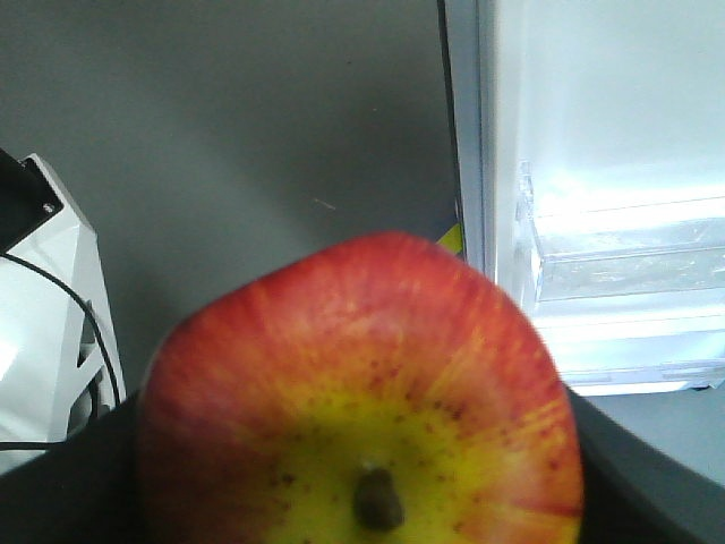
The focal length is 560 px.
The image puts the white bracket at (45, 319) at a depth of 20 inches.
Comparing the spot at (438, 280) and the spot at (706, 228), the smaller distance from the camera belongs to the spot at (438, 280).
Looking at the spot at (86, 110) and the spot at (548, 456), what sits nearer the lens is the spot at (548, 456).
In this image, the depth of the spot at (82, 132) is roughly 65 inches.
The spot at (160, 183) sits 59 inches from the camera.
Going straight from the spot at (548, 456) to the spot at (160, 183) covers 61 inches.
